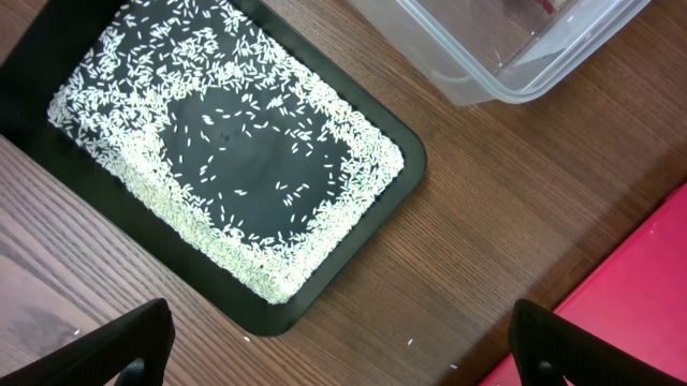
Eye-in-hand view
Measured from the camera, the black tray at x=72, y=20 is 255 mm away.
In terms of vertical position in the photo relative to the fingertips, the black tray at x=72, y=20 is further up.
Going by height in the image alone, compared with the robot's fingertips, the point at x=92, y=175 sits higher.
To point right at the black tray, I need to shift 201 mm to the left and 75 mm up.
